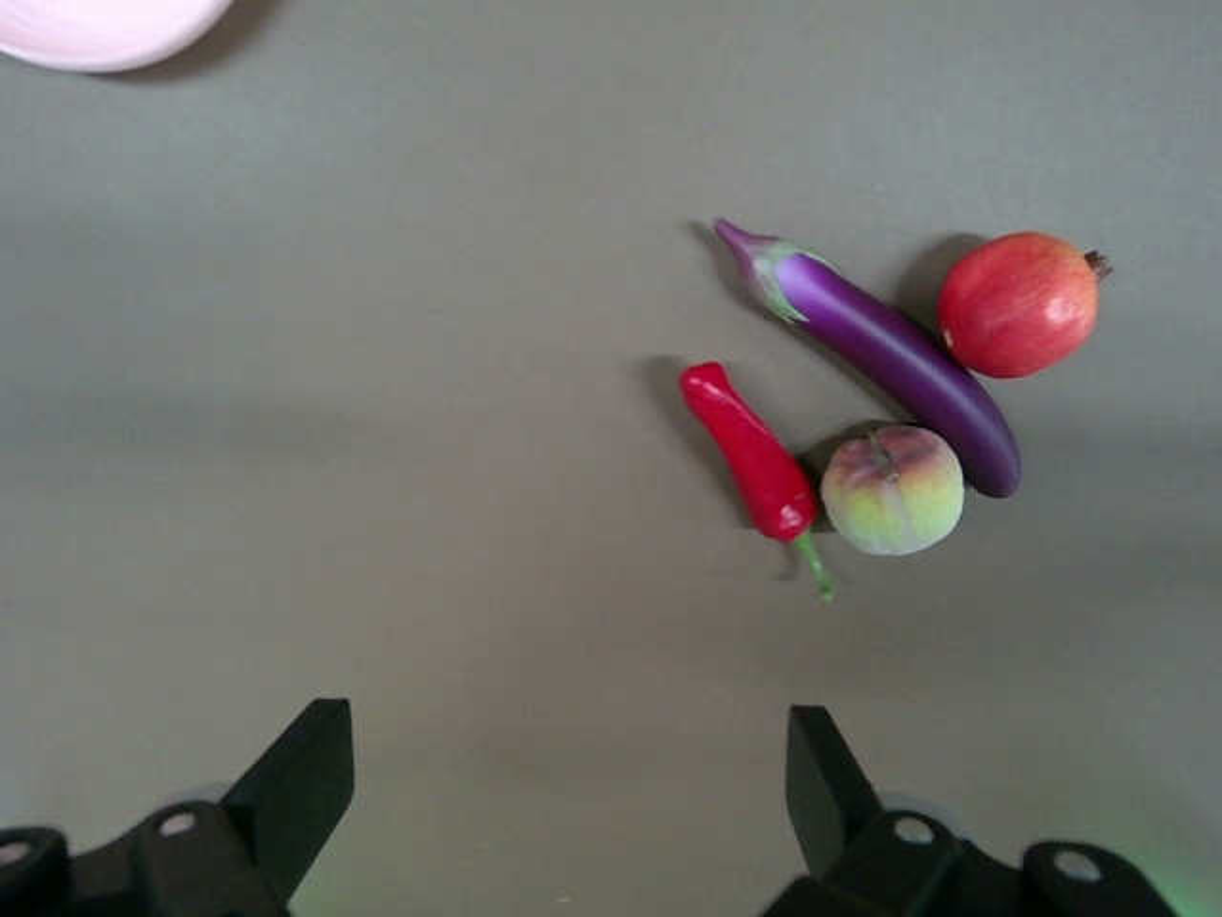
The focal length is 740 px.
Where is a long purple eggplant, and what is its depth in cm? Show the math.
Pixel: (791, 277)
Endpoints: (858, 366), (902, 315)
Apparent span = √((902 - 858)² + (366 - 315)²) = 67 px
True span ≈ 3.6 cm
Distance from the camera = focal length × true span / apparent span = 740 × 3.6 / 67 = 39.8 cm
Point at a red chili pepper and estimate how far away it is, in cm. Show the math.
Pixel: (774, 486)
Endpoints: (741, 493), (796, 462)
Apparent span = √((796 - 741)² + (493 - 462)²) = 63 px
True span ≈ 3.7 cm
Distance from the camera = focal length × true span / apparent span = 740 × 3.7 / 63 = 43.5 cm
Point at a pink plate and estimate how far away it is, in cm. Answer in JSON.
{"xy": [90, 37], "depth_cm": 35.9}
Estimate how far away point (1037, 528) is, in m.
0.500
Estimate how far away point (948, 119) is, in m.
0.408
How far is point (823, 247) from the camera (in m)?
0.428
